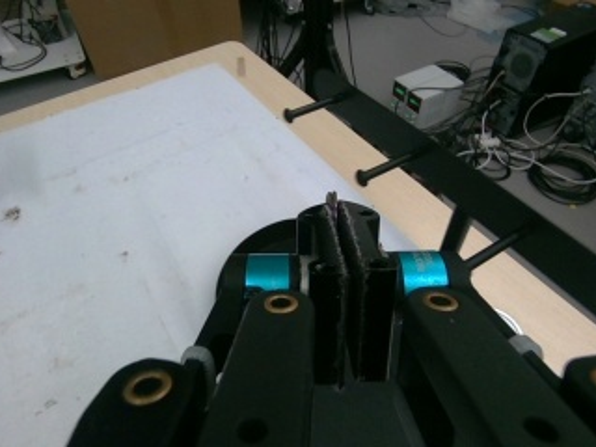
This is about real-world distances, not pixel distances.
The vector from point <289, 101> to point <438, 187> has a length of 0.438 metres.
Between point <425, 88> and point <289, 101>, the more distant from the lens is point <425, 88>.
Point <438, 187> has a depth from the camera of 0.215 metres.
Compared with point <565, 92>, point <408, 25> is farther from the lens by 0.773 metres.
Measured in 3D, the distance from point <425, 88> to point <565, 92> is 0.487 metres.
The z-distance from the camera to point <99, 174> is 0.489 metres.
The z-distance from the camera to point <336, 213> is 0.111 metres.
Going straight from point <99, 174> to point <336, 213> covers 0.458 metres.
